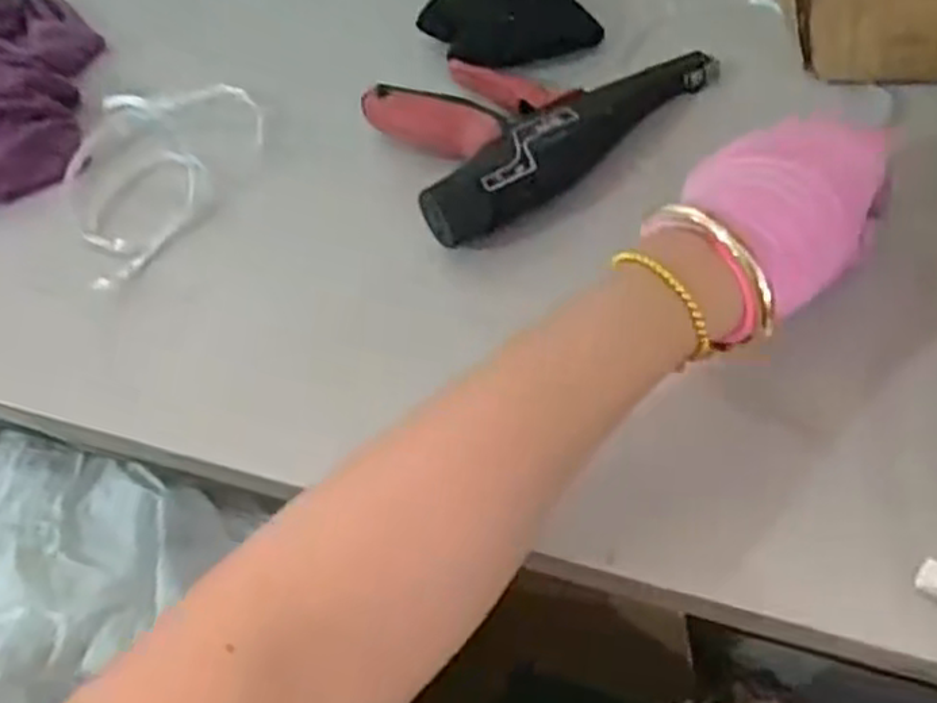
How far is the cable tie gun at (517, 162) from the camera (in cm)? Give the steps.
Edge pixels: (421, 216), (714, 57)
Real span: about 18.2 cm
Apparent span = sqrt((714 - 421)^2 + (216 - 57)^2) = 333 px
Focal length: about 900 px
Depth = focal length * real span / apparent span = 900 * 18.2 / 333 = 49.2 cm
